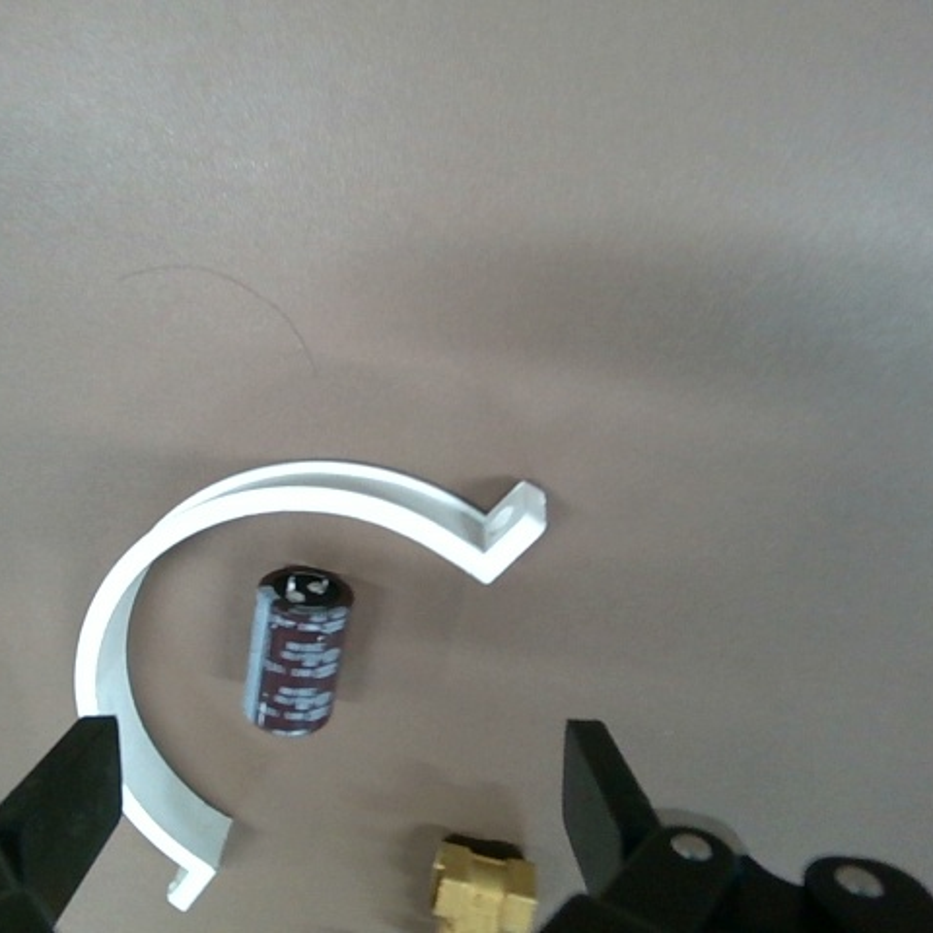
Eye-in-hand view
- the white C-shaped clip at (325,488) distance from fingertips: 3 in
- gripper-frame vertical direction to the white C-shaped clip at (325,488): up
